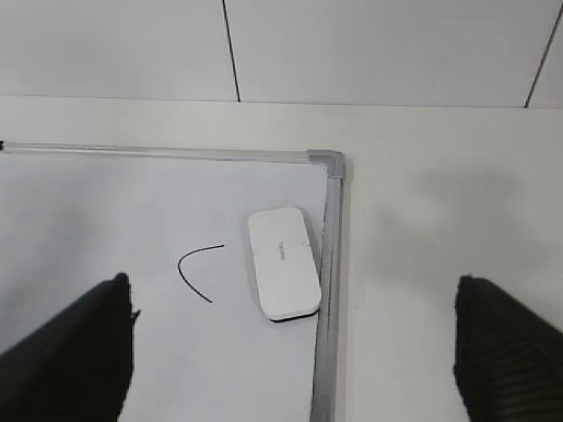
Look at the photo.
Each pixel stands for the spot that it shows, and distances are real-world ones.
A straight line from the spot at pixel (89, 116) to the spot at pixel (264, 337) would be 0.448 metres long.
Seen from the camera, the spot at pixel (264, 337) lies at a depth of 0.543 metres.
The estimated depth of the spot at pixel (162, 347) from the camera is 0.544 metres.
In camera coordinates, the spot at pixel (554, 212) has a depth of 0.628 metres.
The spot at pixel (182, 69) sits 0.761 metres from the camera.
Measured from the camera, the spot at pixel (89, 116) is 0.792 metres away.
Between the spot at pixel (394, 414) and the spot at pixel (85, 105), the greater distance from the camera belongs to the spot at pixel (85, 105).
